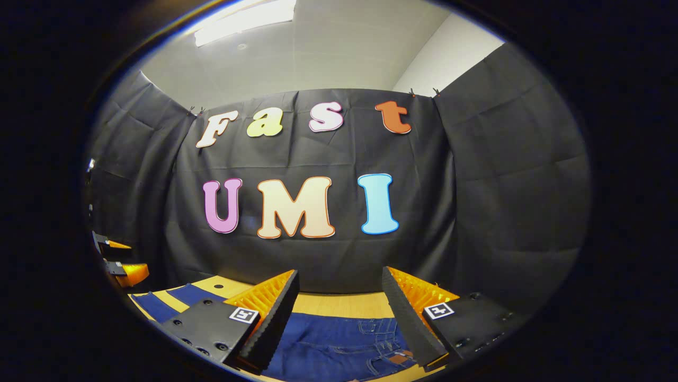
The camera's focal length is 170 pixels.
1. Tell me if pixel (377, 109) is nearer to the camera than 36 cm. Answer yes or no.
no
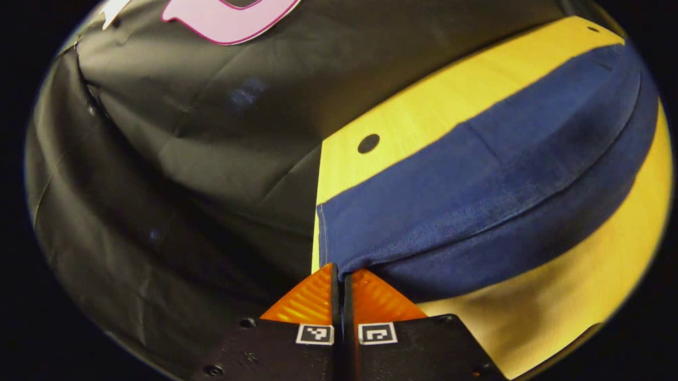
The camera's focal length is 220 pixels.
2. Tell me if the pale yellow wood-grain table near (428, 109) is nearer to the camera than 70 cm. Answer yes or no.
yes
